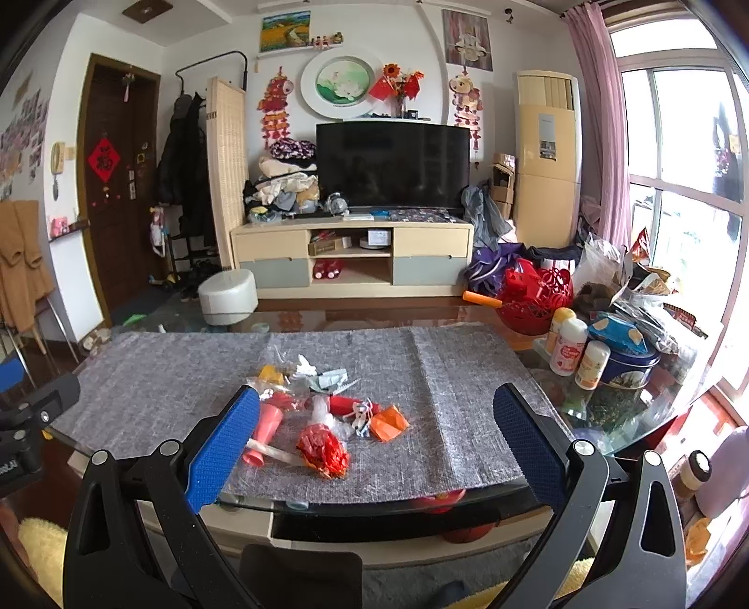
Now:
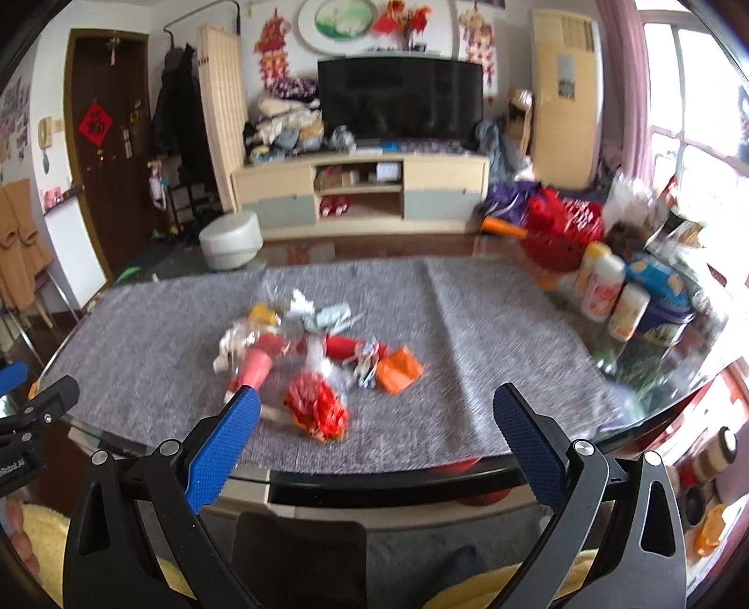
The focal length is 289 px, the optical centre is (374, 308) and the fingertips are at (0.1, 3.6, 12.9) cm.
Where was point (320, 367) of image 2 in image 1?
[324, 420]
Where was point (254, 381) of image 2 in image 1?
[267, 430]
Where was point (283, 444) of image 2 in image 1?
[295, 481]
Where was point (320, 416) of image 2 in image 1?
[327, 458]
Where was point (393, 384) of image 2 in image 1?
[385, 434]
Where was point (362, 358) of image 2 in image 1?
[358, 414]
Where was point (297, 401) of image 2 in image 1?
[308, 446]
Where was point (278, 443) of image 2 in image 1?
[290, 480]
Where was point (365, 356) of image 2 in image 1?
[361, 412]
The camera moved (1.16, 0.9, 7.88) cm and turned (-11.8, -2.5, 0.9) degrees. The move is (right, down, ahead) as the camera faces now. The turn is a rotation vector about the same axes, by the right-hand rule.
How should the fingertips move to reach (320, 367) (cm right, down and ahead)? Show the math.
In image 1: (324, 420)
Lens distortion: too large to triangulate
Depth by eye ≈ 30.8 cm
Right of the camera ≈ -5.9 cm
Down from the camera ≈ 6.4 cm
Offset = (right, down, depth) − fingertips = (-5.9, 6.4, 30.8) − (0.1, 3.6, 12.9) = (-6.0, 2.8, 17.9) cm
If I closed now, would that point be between the fingertips? no
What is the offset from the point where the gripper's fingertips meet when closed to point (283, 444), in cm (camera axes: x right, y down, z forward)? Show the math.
In image 1: (295, 481)
Lens distortion: too large to triangulate
Depth by eye ≈ 26.1 cm
Right of the camera ≈ -9.2 cm
Down from the camera ≈ 13.9 cm
Offset = (right, down, depth) − fingertips = (-9.2, 13.9, 26.1) − (0.1, 3.6, 12.9) = (-9.3, 10.3, 13.2) cm
If I closed now, would that point be between the fingertips? no
